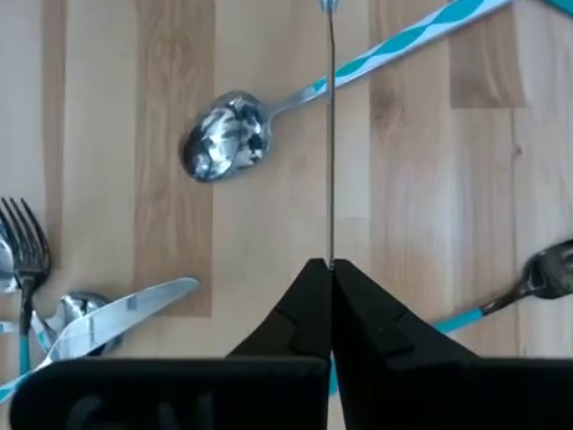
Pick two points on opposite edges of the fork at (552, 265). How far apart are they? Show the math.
Actual span ≈ 2.5 cm
Opposite edges: (547, 248), (562, 296)
Apparent span = √((562 - 547)² + (296 - 248)²) = 50 px
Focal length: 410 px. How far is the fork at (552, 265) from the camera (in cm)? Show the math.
Depth = focal length · actual span / apparent span = 410 · 2.5 / 50 = 20.5 cm
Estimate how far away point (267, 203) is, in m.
0.225
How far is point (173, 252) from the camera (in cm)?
22.8
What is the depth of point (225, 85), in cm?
23.1
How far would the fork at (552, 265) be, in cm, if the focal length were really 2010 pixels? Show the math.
Depth = focal length · actual span / apparent span = 2010 · 2.5 / 50 = 100.5 cm
